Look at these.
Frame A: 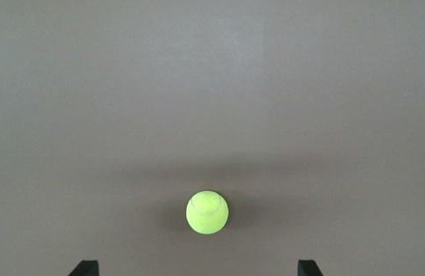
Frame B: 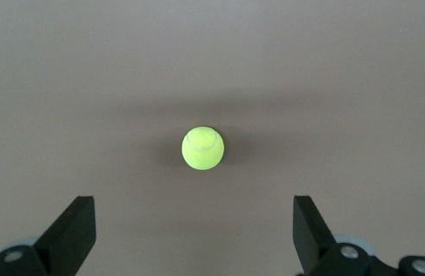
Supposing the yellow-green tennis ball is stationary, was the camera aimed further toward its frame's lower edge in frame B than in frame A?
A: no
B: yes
B
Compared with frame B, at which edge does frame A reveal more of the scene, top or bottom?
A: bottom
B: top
B
